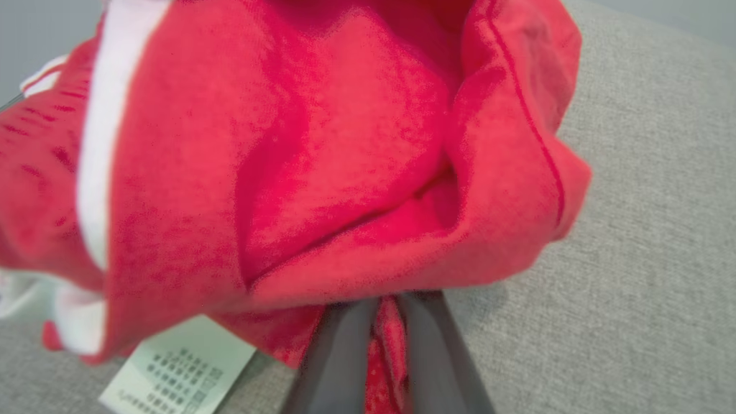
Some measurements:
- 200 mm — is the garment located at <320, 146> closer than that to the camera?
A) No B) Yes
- B
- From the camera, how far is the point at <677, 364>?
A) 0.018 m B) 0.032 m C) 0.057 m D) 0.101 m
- D
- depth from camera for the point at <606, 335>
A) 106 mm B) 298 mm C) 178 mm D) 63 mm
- A
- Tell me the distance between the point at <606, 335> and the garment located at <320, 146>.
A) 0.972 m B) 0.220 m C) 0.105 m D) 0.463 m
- C
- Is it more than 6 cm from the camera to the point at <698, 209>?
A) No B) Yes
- B
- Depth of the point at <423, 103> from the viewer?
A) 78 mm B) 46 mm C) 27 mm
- A
